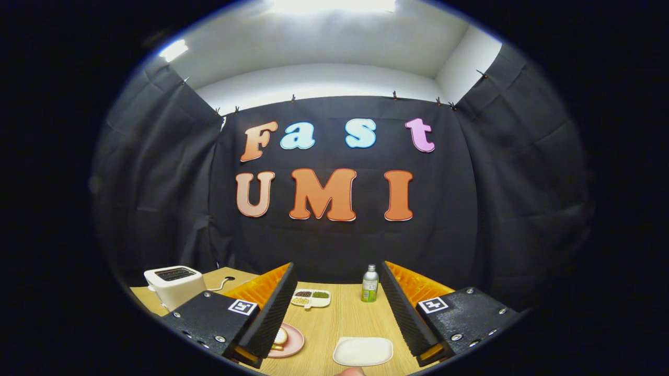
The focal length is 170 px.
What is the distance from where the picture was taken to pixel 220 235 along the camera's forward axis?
1.002 m

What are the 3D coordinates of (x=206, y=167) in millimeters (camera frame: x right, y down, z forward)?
(-1064, -252, 1060)

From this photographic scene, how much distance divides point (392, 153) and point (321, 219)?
2.009 feet

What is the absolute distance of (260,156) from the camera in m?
1.083

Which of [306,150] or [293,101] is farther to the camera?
[293,101]

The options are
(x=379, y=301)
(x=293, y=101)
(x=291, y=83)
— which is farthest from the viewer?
(x=291, y=83)

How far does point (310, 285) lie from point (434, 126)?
1.427m

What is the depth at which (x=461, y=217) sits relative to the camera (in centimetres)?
84.6

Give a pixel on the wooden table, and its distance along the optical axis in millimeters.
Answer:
[347, 318], 426 millimeters

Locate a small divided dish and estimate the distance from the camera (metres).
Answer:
(311, 298), 0.559 metres

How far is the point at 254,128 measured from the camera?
116.0cm

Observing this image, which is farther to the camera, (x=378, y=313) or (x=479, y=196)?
(x=479, y=196)

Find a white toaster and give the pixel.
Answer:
[174, 284]

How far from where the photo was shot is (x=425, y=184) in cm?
92.8

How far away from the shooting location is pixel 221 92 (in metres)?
1.580

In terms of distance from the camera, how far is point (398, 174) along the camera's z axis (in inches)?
37.34

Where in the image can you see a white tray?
[363,351]

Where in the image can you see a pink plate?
[293, 342]

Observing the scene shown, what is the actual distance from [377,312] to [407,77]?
2690 mm

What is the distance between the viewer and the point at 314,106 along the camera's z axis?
45.71 inches

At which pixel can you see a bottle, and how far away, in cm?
[370,284], 53.8 cm

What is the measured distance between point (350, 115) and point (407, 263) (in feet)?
3.811

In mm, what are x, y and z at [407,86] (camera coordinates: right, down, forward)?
(808, -1466, 1523)
